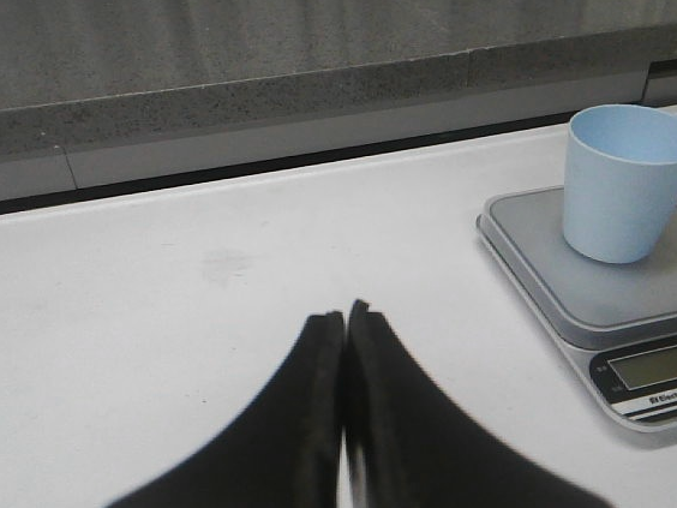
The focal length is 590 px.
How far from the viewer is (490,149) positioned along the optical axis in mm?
588

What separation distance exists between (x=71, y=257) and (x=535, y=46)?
45.9cm

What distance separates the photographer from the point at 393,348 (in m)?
0.103

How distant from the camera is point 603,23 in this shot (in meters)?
0.593

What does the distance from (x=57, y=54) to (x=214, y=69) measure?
175 mm

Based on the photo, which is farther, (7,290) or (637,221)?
(7,290)

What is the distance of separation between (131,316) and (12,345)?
0.250 feet

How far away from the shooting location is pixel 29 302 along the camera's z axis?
1.440ft

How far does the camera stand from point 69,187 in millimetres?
543

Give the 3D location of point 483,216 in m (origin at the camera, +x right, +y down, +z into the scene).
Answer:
(0.110, -0.028, 0.447)

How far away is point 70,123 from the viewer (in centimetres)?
49.4

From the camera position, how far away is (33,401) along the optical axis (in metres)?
0.366

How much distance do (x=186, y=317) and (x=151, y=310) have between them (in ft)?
0.091

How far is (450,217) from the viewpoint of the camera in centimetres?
49.8

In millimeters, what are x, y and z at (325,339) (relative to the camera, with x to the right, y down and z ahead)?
(-2, 16, 109)

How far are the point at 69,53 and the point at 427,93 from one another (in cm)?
35.8

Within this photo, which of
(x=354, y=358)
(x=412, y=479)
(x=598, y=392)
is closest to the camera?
(x=412, y=479)

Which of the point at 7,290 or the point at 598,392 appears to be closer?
the point at 598,392

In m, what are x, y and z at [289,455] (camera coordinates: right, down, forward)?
(-0.006, 0.023, 0.070)

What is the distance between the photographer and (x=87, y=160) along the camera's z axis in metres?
0.529

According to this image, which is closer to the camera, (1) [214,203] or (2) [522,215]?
(2) [522,215]

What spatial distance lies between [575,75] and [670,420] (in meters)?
0.401

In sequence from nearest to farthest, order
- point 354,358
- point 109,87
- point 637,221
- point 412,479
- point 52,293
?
point 412,479 < point 354,358 < point 637,221 < point 52,293 < point 109,87
